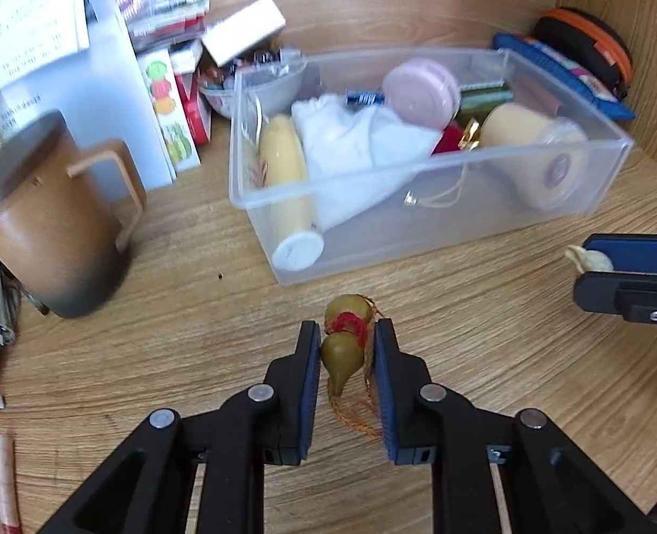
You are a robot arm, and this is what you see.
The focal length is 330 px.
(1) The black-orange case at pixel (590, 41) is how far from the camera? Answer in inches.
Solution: 9.0 inches
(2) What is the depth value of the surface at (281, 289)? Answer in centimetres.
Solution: 18.8 centimetres
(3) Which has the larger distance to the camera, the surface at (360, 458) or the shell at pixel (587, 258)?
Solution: The surface at (360, 458)
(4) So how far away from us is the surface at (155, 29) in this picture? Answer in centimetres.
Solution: 16.9 centimetres
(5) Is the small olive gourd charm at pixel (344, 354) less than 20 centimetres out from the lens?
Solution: Yes
